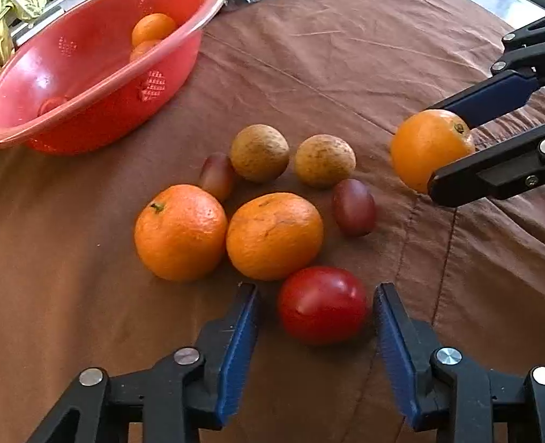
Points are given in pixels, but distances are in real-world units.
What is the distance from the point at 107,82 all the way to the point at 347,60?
0.15 meters

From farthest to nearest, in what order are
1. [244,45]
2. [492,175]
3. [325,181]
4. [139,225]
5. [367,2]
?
[367,2]
[244,45]
[325,181]
[139,225]
[492,175]

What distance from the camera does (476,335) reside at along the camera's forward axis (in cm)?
10.9

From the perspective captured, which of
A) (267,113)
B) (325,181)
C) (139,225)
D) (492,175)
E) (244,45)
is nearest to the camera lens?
(492,175)

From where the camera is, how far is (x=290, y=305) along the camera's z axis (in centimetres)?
10.6

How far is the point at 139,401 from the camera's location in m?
0.07

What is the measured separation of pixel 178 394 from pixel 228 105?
0.548 ft

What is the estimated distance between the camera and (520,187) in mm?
87

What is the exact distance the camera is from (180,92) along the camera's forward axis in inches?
8.06

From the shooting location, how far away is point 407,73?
0.19 meters

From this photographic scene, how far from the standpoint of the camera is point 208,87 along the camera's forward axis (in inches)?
8.01

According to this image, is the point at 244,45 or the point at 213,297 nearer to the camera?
the point at 213,297

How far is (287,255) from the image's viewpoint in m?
0.11

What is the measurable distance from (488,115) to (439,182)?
0.170ft

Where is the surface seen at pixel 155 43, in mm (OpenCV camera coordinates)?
(-85, -121, 196)

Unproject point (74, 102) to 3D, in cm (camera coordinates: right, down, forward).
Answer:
(-9.2, -5.2, 12.5)

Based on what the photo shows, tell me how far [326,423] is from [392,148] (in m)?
0.11

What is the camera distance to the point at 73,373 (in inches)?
4.77

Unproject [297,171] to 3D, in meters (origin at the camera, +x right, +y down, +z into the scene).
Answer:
(0.011, -0.022, 0.146)

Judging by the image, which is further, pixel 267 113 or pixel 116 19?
pixel 116 19

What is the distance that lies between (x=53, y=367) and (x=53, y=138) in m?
0.12

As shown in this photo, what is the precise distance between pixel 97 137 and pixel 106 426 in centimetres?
15.8

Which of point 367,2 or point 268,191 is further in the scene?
point 367,2
